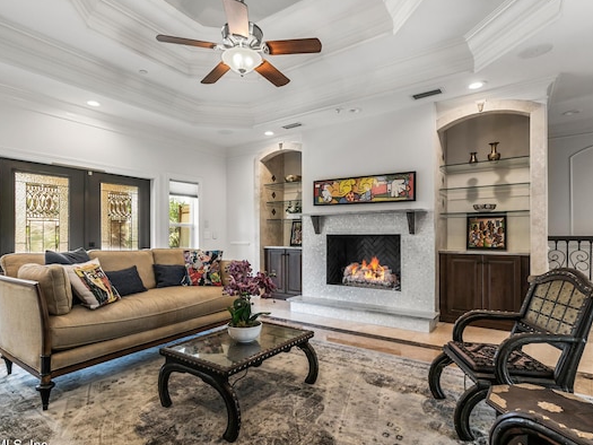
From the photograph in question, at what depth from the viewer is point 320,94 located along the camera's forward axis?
454 cm

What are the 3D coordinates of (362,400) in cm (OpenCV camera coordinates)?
(45, 123, 239)

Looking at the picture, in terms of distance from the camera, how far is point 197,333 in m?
3.62

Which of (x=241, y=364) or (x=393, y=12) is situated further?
(x=393, y=12)

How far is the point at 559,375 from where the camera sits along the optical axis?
1901 millimetres

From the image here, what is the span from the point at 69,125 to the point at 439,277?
16.8 ft

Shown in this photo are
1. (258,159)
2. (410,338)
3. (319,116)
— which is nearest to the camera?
(410,338)

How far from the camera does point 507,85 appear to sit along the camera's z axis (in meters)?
3.94

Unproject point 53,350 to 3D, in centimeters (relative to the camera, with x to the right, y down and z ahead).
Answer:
(-172, 90, 236)

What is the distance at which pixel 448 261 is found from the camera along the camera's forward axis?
4.48m

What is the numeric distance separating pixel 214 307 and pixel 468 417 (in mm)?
2498

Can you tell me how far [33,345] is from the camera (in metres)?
2.36

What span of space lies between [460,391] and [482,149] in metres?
3.39

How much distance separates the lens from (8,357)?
264 cm

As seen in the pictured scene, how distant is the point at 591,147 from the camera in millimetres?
5118

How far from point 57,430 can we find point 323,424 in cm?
159

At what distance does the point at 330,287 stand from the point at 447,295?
1.57m

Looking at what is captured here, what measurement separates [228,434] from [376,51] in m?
3.67

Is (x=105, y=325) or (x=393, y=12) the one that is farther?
(x=393, y=12)

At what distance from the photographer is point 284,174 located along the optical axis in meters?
6.71

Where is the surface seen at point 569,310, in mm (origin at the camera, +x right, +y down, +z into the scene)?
(1559, 501, 2023)

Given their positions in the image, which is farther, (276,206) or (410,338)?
(276,206)

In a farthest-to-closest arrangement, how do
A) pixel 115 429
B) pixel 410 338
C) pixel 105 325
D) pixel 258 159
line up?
pixel 258 159 > pixel 410 338 > pixel 105 325 > pixel 115 429
